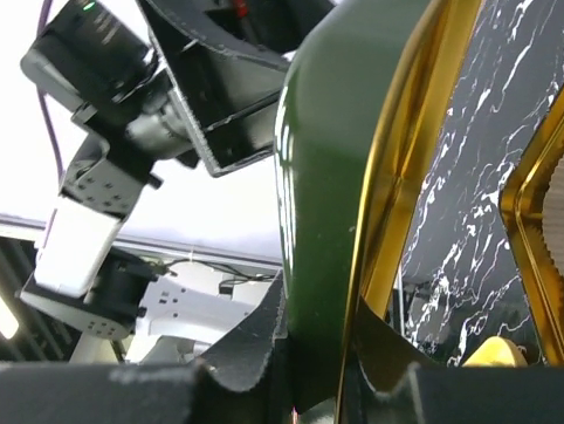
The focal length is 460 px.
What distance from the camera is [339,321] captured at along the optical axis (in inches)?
3.50

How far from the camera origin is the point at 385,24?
0.247 feet

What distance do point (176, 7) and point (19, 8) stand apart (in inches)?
25.51

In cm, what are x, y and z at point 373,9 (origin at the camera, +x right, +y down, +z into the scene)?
(1.6, -3.4, 7.7)

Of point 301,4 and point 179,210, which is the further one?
point 179,210

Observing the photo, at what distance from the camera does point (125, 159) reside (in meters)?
0.350

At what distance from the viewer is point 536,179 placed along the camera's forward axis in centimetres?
24.7

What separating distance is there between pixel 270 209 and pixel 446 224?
1.464 feet

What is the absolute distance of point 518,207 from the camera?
0.254 m

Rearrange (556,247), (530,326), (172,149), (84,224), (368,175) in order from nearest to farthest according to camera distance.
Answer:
(368,175)
(556,247)
(530,326)
(172,149)
(84,224)

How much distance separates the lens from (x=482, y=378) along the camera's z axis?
32 mm

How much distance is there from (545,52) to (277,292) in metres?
0.333

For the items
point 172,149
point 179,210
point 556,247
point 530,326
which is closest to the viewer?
point 556,247

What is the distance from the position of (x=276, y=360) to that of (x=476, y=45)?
525 millimetres

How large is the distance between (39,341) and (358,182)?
3.688 metres

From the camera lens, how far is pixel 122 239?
3.343ft

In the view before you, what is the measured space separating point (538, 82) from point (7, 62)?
815mm

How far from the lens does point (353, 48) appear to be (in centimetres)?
7.5

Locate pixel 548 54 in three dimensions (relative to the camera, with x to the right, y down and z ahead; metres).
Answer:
(0.205, -0.121, 0.335)

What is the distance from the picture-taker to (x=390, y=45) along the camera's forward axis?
0.241ft

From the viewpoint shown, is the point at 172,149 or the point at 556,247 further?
the point at 172,149

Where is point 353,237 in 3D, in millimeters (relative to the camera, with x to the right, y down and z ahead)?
(13, 4, 79)

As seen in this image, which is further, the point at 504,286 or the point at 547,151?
the point at 504,286
